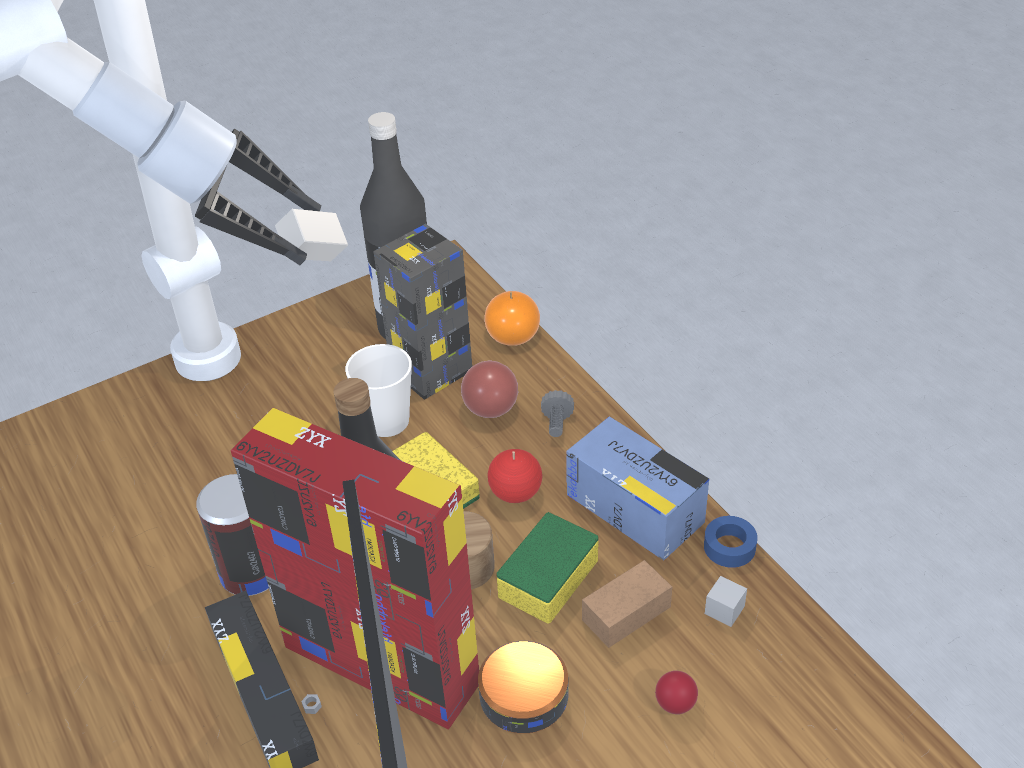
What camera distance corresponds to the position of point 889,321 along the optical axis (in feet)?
9.31

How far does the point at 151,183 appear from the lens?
1.36 m

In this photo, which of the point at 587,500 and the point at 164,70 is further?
the point at 164,70

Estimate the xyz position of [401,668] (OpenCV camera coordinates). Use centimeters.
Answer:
(-10.1, 26.0, 115.9)

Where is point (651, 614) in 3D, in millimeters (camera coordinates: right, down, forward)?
(139, 230, 1263)

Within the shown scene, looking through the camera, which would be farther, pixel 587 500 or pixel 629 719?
pixel 587 500

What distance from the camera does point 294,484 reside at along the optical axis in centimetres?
104.6

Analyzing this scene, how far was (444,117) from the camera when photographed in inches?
138.81

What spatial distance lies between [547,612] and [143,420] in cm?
56.5

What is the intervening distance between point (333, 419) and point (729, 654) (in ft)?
1.78

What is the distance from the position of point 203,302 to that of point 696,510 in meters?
0.62

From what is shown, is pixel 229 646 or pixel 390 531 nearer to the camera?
pixel 390 531

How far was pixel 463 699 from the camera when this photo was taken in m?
1.20

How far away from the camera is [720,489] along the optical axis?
2.50 meters

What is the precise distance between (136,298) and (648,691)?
2.12 m

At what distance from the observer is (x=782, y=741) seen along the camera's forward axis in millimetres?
1168

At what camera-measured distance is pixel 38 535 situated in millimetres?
1382
